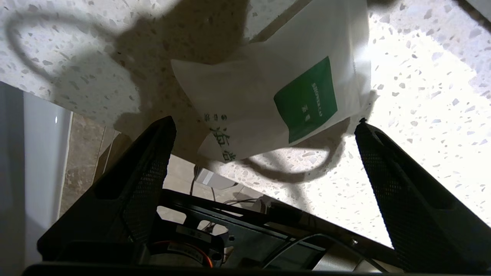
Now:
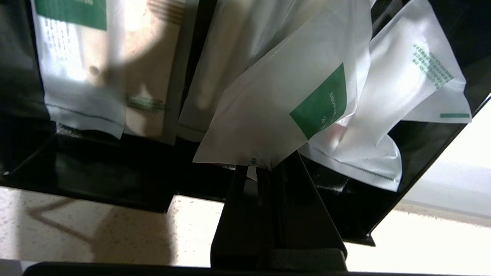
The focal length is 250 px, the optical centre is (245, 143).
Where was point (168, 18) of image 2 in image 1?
out of view
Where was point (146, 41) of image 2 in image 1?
out of view
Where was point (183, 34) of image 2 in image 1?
out of view
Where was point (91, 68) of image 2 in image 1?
out of view
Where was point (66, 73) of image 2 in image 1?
out of view
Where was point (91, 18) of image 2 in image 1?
out of view
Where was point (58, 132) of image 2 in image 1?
out of view
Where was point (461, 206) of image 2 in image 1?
out of view
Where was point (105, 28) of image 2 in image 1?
out of view
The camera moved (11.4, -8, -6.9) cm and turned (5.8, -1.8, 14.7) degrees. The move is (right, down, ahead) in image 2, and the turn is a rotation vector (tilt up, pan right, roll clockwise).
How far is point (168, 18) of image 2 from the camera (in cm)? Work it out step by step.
Same point in image 1: out of view, so can't triangulate
Estimated depth ≈ 11.5 cm
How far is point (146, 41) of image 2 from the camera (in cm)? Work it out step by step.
Same point in image 1: out of view, so can't triangulate
Estimated depth ≈ 12.0 cm
